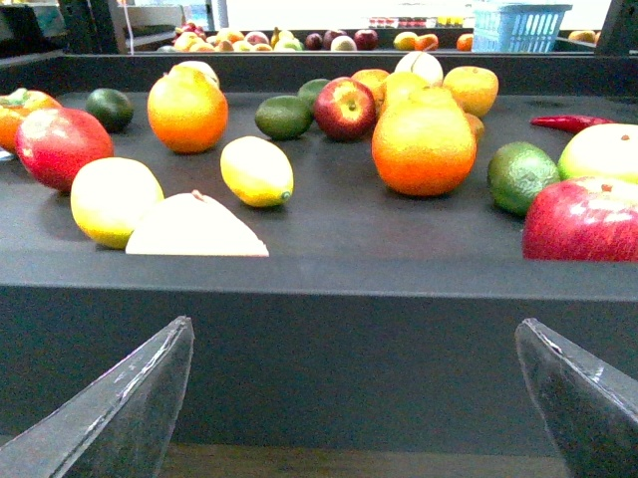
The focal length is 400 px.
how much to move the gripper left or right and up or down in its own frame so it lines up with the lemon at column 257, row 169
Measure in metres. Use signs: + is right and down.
[-0.062, 0.046]
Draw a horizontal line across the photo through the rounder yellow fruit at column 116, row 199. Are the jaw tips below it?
yes
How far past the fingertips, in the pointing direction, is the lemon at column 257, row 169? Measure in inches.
9.9
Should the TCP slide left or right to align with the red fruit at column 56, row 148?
left
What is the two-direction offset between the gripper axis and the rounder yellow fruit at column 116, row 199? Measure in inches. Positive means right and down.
[-6.1, 1.7]
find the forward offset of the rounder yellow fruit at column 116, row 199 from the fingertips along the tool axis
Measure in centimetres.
18.4
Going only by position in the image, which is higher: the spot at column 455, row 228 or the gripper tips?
the spot at column 455, row 228
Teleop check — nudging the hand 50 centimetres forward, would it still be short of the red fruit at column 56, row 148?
no
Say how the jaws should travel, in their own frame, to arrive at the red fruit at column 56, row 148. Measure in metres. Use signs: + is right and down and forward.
[-0.250, 0.035, 0.279]
